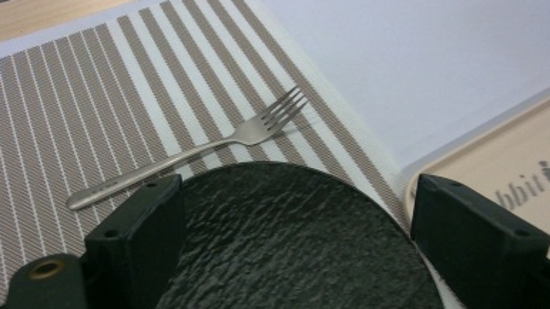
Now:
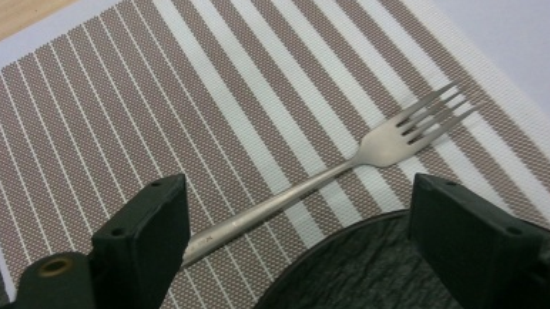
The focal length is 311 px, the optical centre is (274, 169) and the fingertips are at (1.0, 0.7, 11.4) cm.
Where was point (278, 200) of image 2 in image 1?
[172, 161]
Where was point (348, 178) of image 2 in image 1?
[224, 151]
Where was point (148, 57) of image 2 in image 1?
[98, 64]
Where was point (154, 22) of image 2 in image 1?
[107, 42]
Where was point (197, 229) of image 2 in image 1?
[109, 176]
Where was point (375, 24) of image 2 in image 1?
[249, 43]
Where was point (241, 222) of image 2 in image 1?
[142, 174]
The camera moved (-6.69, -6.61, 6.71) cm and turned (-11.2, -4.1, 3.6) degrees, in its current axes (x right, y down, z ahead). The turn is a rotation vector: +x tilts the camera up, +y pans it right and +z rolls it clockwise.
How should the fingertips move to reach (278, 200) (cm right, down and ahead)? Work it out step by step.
Same point in image 1: (172, 161)
Lens distortion: small
Corrected for the turn = (172, 161) rotated by (11.2, 4.1, -3.6) degrees = (192, 106)
Disparity in y = 106 - 200 = -94 px
Pixels from centre = 106 - 169 = -63 px
Depth = (focal length * move down - pixels from centre * move ahead) / disparity = (311 * (-6.61) - (-63) * 6.71) / (-94) = (-2055.71 - (-422.73)) / (-94) = -1632.98 / (-94) = 17.4 cm
Right of the camera = (x - centre x) * depth / focal length = (278 - 274) * 17.4 / 311 = 0.2 cm
Down from the camera = (y - centre y) * depth / focal length = (200 - 169) * 17.4 / 311 = 1.7 cm
Offset = (right, down, depth) - fingertips = (0.2, 1.7, 17.4) - (1.0, 0.7, 11.4) = (-0.8, 1.0, 6.0) cm
Is that point where the fingertips would close? no
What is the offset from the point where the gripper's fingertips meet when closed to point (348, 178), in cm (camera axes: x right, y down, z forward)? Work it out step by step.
Same point in image 1: (224, 151)
Lens distortion: small
Corrected for the turn = (224, 151) rotated by (11.2, 4.1, -3.6) degrees = (243, 92)
Disparity in x = 243 - 348 = -105 px
Pixels from centre = 243 - 274 = -31 px
Depth = (focal length * move right - pixels from centre * move ahead) / disparity = (311 * (-6.69) - (-31) * 6.71) / (-105) = (-2080.59 - (-208.01)) / (-105) = -1872.58 / (-105) = 17.8 cm
Right of the camera = (x - centre x) * depth / focal length = (348 - 274) * 17.8 / 311 = 4.2 cm
Down from the camera = (y - centre y) * depth / focal length = (178 - 169) * 17.8 / 311 = 0.5 cm
Offset = (right, down, depth) - fingertips = (4.2, 0.5, 17.8) - (1.0, 0.7, 11.4) = (3.2, -0.2, 6.4) cm
Is that point where the fingertips would close? no
